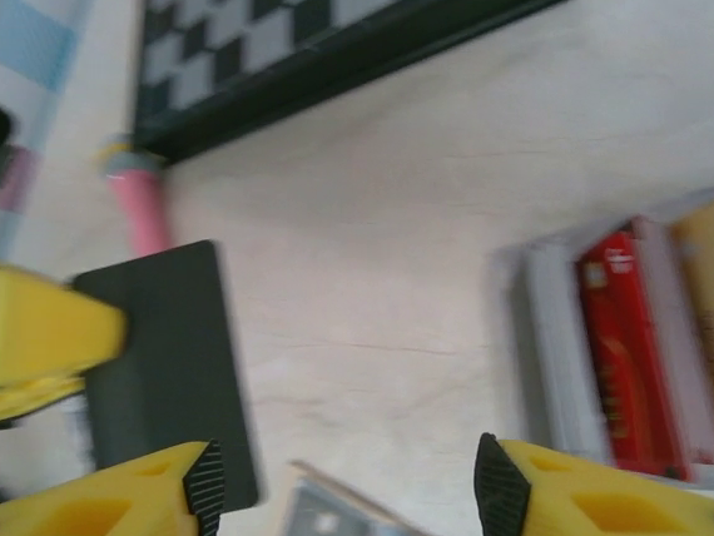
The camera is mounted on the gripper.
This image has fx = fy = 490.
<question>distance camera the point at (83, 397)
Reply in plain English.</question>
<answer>It's about 15.9 cm away.</answer>
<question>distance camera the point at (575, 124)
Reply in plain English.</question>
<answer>It's about 27.3 cm away.</answer>
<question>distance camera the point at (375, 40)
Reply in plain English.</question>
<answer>It's about 31.8 cm away.</answer>
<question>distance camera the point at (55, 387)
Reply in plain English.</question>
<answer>It's about 15.9 cm away.</answer>
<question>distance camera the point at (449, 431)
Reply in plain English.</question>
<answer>It's about 27.0 cm away.</answer>
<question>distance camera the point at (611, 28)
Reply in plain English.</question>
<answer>It's about 27.5 cm away.</answer>
